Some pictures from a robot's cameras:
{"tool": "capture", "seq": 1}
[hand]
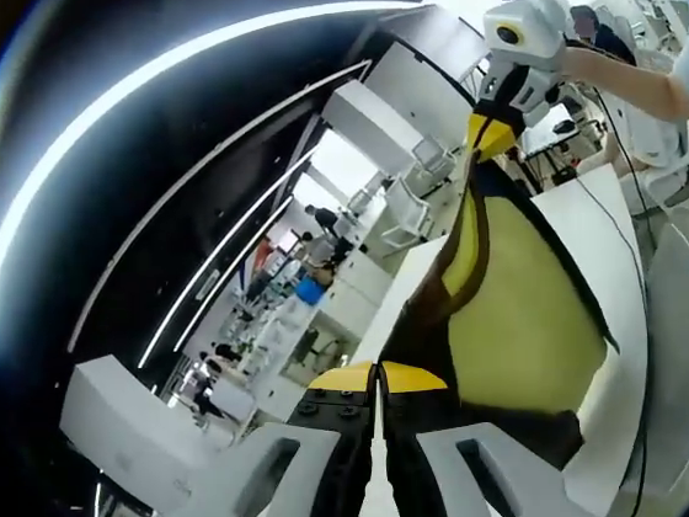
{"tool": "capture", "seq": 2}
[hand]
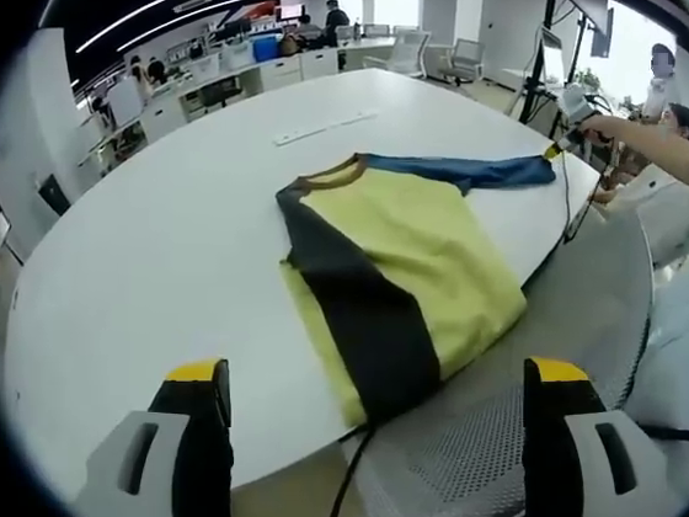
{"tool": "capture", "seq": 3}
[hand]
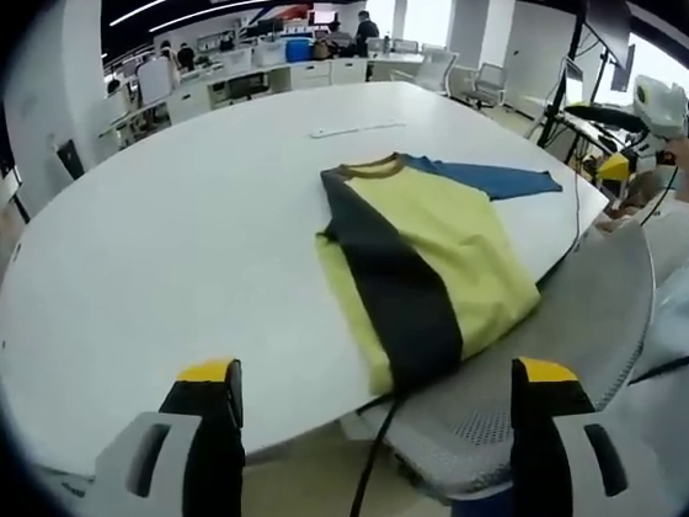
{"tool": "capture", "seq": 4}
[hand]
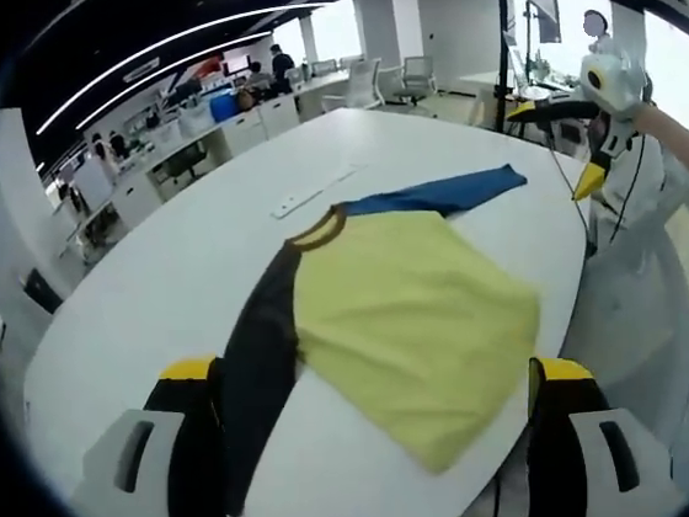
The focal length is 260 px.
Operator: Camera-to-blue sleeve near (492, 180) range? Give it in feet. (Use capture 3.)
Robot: 1.6 feet
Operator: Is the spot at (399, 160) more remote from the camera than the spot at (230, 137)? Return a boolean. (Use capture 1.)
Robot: True
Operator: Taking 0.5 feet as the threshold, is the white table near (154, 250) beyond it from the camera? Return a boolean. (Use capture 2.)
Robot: True
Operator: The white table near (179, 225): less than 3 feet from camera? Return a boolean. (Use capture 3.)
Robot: True
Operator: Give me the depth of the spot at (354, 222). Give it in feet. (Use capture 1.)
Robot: 13.2 feet
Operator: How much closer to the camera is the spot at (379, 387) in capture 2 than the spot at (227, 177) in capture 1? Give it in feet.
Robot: 11.3 feet
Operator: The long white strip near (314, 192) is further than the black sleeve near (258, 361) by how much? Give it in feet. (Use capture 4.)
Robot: 0.9 feet
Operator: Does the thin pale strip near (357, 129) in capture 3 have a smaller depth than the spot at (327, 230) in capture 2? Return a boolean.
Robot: False
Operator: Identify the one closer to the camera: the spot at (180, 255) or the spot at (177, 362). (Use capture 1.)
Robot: The spot at (180, 255)
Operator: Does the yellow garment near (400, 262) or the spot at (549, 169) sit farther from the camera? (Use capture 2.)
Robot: The spot at (549, 169)
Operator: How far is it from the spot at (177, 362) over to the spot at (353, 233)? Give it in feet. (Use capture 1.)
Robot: 22.9 feet
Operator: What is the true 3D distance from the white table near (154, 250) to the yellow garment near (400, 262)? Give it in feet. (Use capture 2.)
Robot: 1.5 feet
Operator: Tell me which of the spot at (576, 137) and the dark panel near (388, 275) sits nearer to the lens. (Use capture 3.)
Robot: The dark panel near (388, 275)
